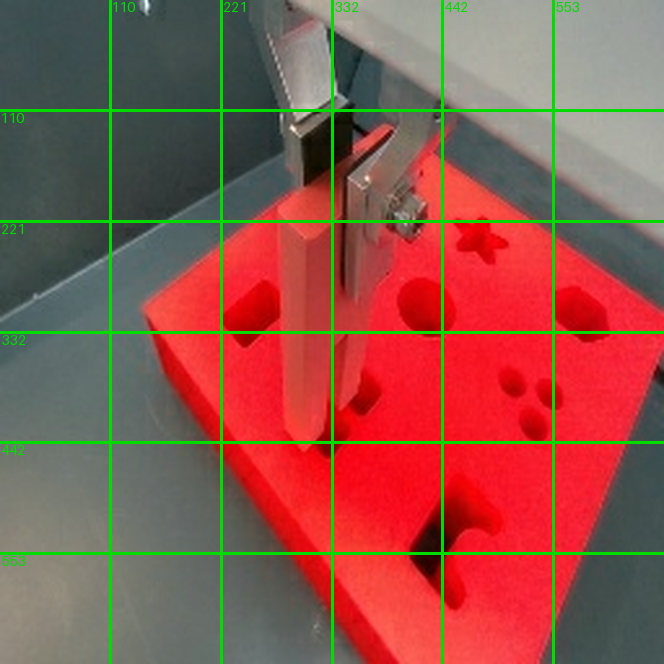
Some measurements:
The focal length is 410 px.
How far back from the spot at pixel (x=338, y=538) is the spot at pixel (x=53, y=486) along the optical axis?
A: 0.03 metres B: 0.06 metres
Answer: B
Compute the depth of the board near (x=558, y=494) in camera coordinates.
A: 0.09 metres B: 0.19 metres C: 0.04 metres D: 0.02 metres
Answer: B
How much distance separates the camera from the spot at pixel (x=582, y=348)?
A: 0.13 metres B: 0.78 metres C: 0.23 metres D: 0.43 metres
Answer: C
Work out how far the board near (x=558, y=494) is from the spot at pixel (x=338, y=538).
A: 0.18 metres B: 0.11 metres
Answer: B
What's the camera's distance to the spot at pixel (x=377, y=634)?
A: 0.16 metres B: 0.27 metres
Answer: A
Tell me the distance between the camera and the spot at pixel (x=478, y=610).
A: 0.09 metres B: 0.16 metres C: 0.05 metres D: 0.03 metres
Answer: B
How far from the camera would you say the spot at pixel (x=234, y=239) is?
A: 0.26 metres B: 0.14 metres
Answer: A
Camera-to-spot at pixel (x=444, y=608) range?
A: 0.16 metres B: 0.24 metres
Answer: A
